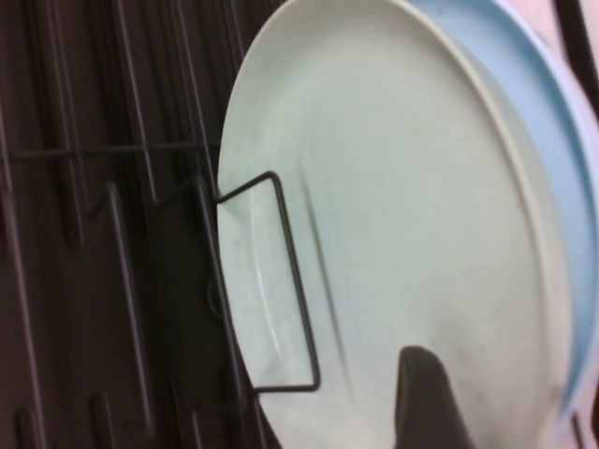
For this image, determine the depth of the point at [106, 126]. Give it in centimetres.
29.1
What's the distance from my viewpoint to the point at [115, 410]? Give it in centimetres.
27.3
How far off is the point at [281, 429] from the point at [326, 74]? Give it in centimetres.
15.0
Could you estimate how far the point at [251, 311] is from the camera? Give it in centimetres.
26.2
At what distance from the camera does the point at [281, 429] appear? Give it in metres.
0.246
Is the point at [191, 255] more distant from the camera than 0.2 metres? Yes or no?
Yes.
